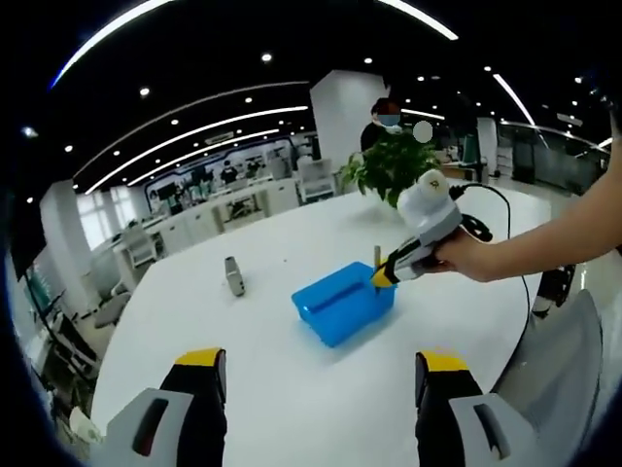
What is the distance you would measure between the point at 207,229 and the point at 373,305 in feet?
8.250

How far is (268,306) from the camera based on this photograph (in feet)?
1.422

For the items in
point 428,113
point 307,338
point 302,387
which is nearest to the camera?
point 302,387

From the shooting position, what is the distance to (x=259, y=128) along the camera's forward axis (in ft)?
13.599

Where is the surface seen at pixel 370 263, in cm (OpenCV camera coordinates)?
(12.6, 2.8, 52.0)

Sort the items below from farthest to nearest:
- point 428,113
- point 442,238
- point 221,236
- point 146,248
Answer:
point 428,113, point 146,248, point 221,236, point 442,238

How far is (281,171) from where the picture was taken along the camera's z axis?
3.123 meters

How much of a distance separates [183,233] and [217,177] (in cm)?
274.6

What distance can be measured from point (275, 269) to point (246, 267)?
0.375 ft

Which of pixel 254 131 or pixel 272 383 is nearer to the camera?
pixel 272 383

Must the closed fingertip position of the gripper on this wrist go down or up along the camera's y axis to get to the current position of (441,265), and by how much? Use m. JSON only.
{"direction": "up", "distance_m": 0.040}

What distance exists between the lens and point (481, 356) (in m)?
0.217

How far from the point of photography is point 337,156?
10.069 feet

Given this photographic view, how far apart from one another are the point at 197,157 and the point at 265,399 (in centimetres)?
539.8

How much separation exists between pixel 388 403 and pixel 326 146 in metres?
3.624

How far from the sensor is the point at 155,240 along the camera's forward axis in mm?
2140

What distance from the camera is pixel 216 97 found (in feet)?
7.610

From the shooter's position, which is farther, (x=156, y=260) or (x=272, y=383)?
(x=156, y=260)

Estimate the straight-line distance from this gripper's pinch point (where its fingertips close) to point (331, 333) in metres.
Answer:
0.191

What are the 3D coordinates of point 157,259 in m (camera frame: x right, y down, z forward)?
(-2.137, 0.088, 2.053)

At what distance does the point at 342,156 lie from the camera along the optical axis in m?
2.971

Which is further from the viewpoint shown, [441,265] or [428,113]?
[428,113]

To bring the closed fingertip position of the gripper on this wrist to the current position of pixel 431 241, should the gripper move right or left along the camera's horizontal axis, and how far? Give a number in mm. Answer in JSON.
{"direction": "right", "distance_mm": 134}

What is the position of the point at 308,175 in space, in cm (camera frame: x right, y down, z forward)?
(-18.8, -107.3, 273.2)

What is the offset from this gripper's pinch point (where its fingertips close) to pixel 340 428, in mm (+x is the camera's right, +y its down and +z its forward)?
(20, 164, 73)

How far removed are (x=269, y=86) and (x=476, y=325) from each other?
3.886 m

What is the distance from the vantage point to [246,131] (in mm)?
4101
